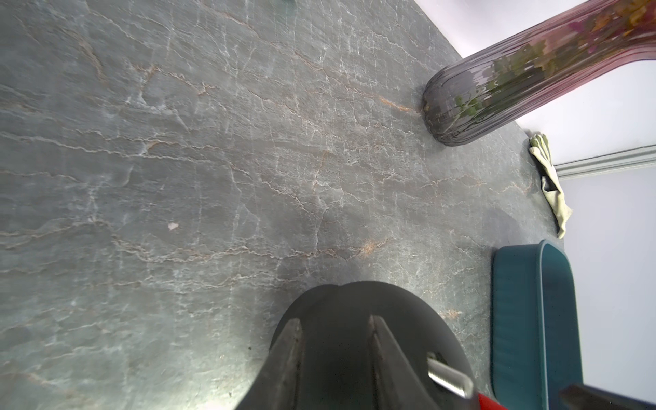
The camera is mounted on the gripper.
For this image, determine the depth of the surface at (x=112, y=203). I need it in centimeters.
Somewhere near 13.6 cm.
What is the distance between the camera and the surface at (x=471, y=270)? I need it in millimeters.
Its depth is about 342 mm.
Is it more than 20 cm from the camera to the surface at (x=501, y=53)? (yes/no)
yes
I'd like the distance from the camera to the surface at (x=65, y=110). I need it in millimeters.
Around 130 mm.
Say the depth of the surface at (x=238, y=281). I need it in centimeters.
Somewhere near 16.8 cm.
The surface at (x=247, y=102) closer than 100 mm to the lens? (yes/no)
no
